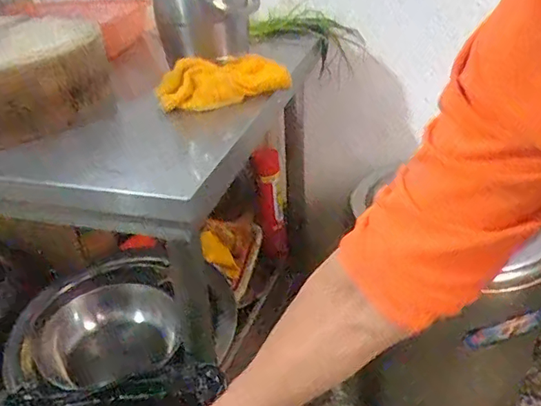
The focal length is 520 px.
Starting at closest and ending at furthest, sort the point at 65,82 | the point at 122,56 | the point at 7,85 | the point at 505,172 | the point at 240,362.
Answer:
the point at 505,172 < the point at 7,85 < the point at 65,82 < the point at 122,56 < the point at 240,362

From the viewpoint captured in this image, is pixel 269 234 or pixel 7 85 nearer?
pixel 7 85

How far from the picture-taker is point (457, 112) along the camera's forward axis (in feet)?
0.887

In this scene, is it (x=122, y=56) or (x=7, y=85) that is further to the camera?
(x=122, y=56)

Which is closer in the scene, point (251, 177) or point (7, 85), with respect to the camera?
point (7, 85)

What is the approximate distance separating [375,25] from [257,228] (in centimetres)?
55.7

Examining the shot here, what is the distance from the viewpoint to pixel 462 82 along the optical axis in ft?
0.878

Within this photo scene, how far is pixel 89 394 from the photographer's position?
0.692 m

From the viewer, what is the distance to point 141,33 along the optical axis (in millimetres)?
1142

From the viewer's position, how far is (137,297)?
3.688 ft

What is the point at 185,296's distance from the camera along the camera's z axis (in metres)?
1.139

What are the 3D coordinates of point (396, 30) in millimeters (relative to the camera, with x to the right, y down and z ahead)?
(307, -422, 1266)

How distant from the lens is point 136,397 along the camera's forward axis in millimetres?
702

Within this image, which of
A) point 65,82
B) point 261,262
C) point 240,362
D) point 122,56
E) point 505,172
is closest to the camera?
point 505,172

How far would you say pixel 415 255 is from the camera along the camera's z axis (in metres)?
0.307

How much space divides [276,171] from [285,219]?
0.135 meters

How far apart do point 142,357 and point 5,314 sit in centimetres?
31.6

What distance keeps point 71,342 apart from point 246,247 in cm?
43.8

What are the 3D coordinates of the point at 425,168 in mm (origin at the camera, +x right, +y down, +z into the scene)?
(87, -19, 292)

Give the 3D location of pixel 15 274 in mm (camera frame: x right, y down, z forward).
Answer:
(-668, 187, 1360)

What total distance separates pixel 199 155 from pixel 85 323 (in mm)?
452

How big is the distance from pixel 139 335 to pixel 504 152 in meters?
0.970

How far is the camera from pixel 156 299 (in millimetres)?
1129
